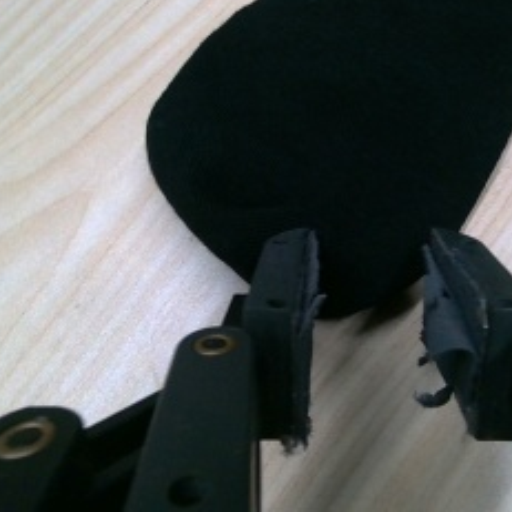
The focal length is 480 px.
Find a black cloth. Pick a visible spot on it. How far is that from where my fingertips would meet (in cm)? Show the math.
Where the fingertips would meet: pixel (369, 278), depth ≈ 11.4 cm
Black cloth: pixel (335, 114), depth ≈ 11.5 cm
Ahead = object depth − fingertip depth = 11.5 − 11.4 = 0.1 cm
Right of the fingertips ≈ -0.8 cm
Down from the fingertips ≈ -3.9 cm
Straight-line distance = √(ahead² + right² + down²) = √(0.1² + (-0.8)² + (-3.9)²) = 4.0 cm
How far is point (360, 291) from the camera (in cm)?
9.8
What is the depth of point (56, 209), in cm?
12.9
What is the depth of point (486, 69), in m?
0.12
